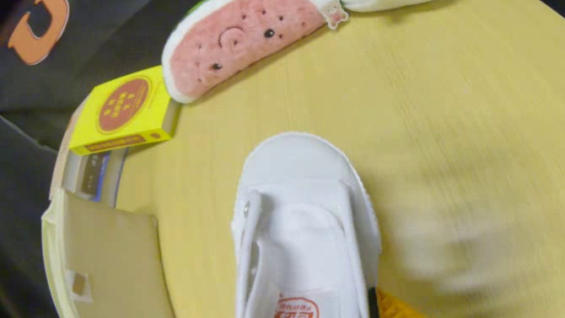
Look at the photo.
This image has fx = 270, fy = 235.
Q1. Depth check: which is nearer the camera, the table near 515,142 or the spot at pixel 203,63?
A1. The table near 515,142.

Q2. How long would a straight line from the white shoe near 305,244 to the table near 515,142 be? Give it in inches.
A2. 8.1 inches.

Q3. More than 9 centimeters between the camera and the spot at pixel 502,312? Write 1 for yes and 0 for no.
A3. 1

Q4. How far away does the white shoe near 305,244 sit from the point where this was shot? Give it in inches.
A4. 5.4 inches.

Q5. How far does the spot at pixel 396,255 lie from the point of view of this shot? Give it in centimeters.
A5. 19.2 centimeters.

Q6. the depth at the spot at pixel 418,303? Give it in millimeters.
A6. 165 millimeters.

